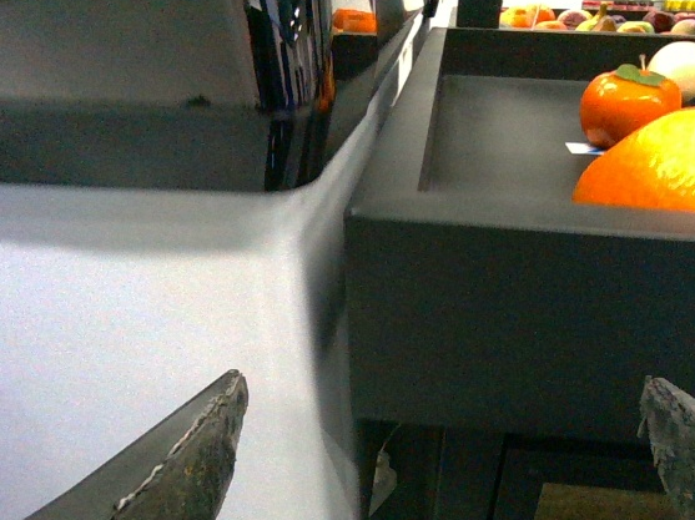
Determine the left-right offset of the big orange near column 693, row 163 from the fingertips.

Estimate: 102 mm right.

For a straight-on approach to the persimmon near column 624, row 102, what lateral and vertical repositioning does the gripper need first?

Correction is 162 mm right and 3 mm up.

How far should I advance the hand so its fingertips are level with the persimmon near column 624, row 102?

The persimmon near column 624, row 102 is 315 mm ahead.

Measured only along the gripper's pointing direction, how far away from the fingertips is the big orange near column 693, row 163?

Approximately 106 mm.

